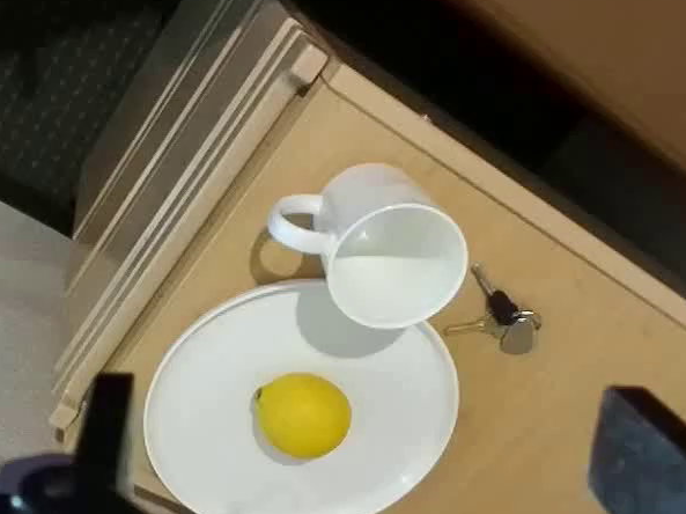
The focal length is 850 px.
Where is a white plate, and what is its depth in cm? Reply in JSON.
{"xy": [219, 464], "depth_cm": 74.6}
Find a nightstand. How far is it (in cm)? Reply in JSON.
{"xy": [548, 459], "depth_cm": 78.3}
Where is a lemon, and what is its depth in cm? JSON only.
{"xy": [302, 415], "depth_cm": 66.1}
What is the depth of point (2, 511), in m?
0.115
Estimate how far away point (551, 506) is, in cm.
81.4
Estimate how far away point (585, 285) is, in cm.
69.0
